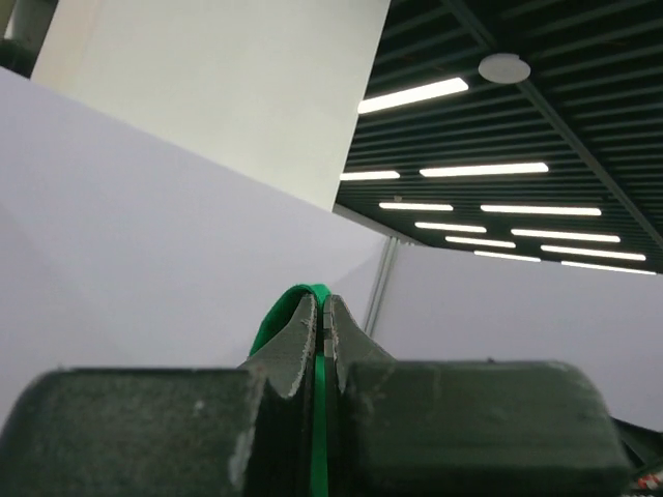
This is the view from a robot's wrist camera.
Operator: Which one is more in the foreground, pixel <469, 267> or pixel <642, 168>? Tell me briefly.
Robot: pixel <469, 267>
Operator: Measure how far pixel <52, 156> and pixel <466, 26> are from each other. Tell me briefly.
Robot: That's roughly 1.50 m.
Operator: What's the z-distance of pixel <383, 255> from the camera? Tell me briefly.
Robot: Somewhere near 1.24 m.
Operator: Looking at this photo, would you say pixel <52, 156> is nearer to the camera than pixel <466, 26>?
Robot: yes
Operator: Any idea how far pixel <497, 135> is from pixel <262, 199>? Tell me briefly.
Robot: Roughly 1.82 m.
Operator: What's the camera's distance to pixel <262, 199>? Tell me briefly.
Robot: The depth is 0.98 m.
